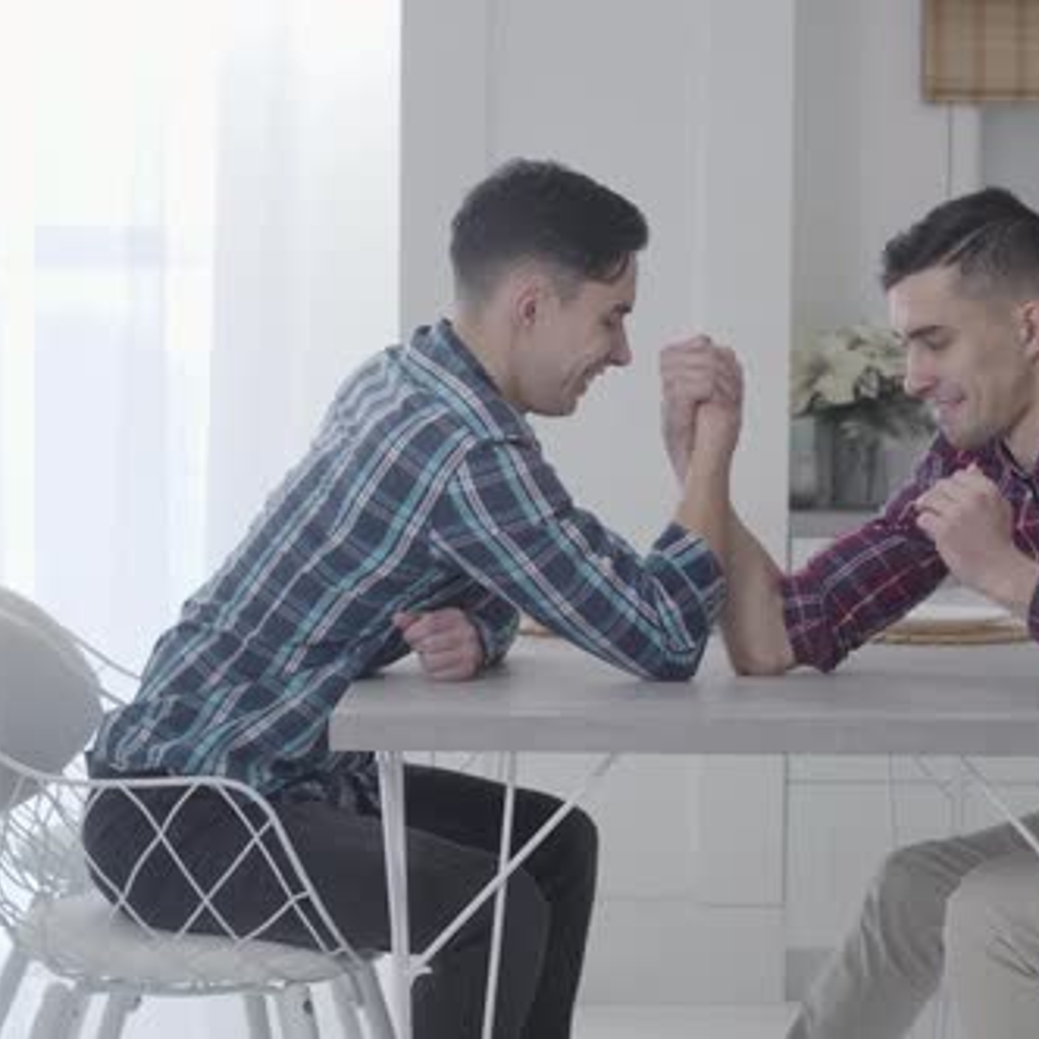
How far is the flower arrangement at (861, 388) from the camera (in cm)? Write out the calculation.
Edges: (793, 410), (923, 410)
Physical size ≈ 24.0 cm
Size in the image = 923 − 793 = 130 px
Focal length ≈ 2500 px
Distance from the camera = focal length × physical size ÷ size in the image = 2500 × 24.0 ÷ 130 = 461.5 cm
